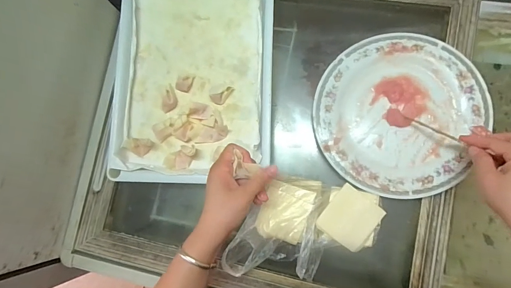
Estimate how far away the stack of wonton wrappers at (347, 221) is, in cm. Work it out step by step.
Endpoints: (375, 194), (343, 246)
Physical size: about 8.8 cm
Size in pixels = sqrt((375 - 343)^2 + (246 - 194)^2) = 61 px
Focal length: about 300 px
Depth = focal length * physical size / size in pixels = 300 * 8.8 / 61 = 43.3 cm
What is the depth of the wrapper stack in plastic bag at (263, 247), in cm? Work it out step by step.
Endpoints: (230, 241), (327, 241)
Physical size: about 14.5 cm
Size in pixels = 327 - 230 = 97 px
Depth = focal length * physical size / size in pixels = 300 * 14.5 / 97 = 44.8 cm
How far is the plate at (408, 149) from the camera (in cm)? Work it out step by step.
Endpoints: (312, 115), (493, 115)
Physical size: about 27.6 cm
Size in pixels = 493 - 312 = 181 px
Depth = focal length * physical size / size in pixels = 300 * 27.6 / 181 = 45.7 cm
